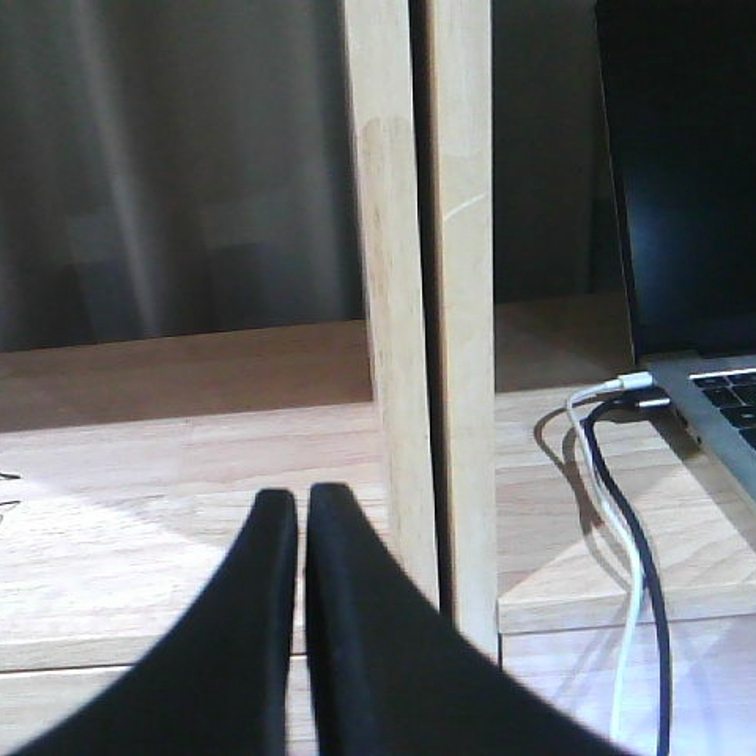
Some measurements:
Would lining up on the laptop mean heading right?
(A) No (B) Yes
Answer:
(B) Yes
Distance the end effector must still advance to draw even with the laptop?
(A) 61.0 centimeters (B) 22.9 centimeters (C) 37.4 centimeters
Answer:
(C) 37.4 centimeters
